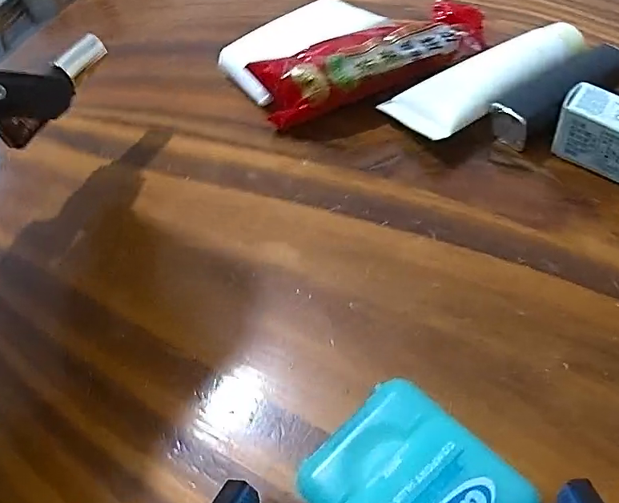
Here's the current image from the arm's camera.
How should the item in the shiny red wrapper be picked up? It should be gripped gently around its middle so that the contents are not crushed.
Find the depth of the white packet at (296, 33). 9.1 inches.
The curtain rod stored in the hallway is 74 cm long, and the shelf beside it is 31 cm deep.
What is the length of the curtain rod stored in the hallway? 74 cm
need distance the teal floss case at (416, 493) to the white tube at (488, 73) 6.3 inches.
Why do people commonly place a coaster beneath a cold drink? A coaster catches condensation and helps protect the furniture from water marks.
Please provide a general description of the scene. Several small items rest on a glossy brown wooden surface. A red wrapped item, a pale tube, a dark cylindrical object and a small box are grouped towards the top, while a turquoise plastic case lies near the bottom. A dark object with a metallic tip appears at the upper left, and a bright light is reflected in the surface.
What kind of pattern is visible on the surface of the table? Striped wood grain
